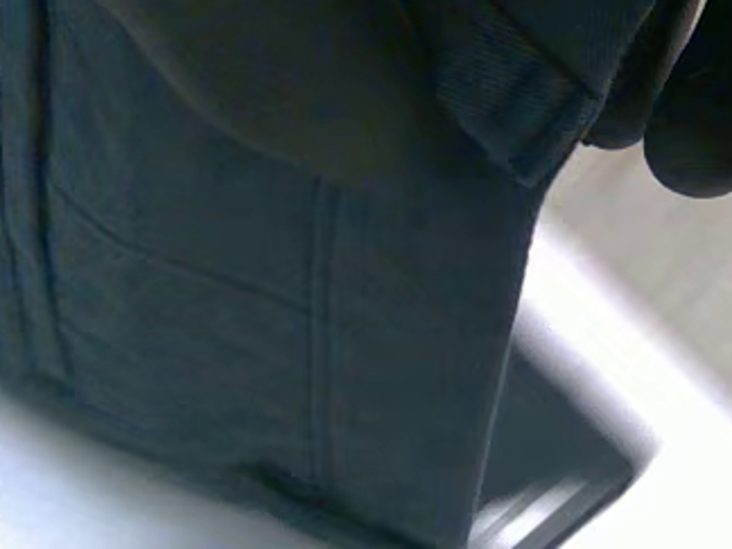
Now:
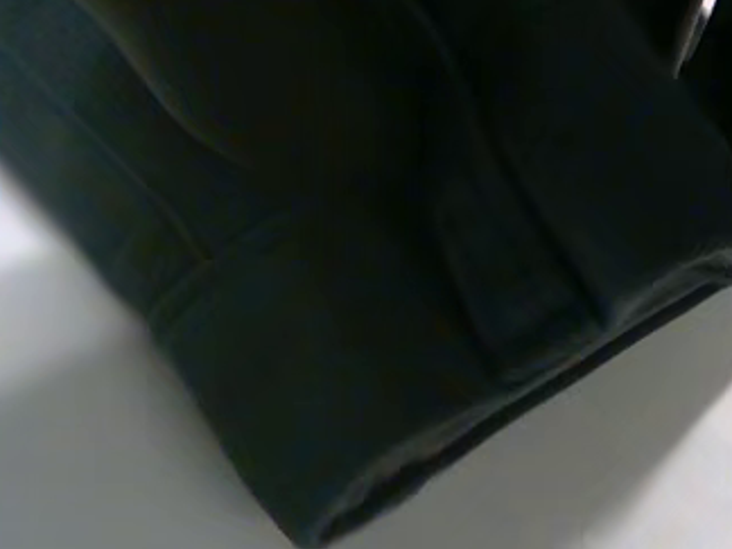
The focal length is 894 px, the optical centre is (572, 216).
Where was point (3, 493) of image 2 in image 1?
out of view
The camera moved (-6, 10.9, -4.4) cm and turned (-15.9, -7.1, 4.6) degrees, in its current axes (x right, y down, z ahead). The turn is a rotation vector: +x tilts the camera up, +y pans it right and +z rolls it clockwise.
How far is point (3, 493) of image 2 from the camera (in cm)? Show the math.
Match in image 1: out of view, so can't triangulate
Depth ≈ 10.6 cm
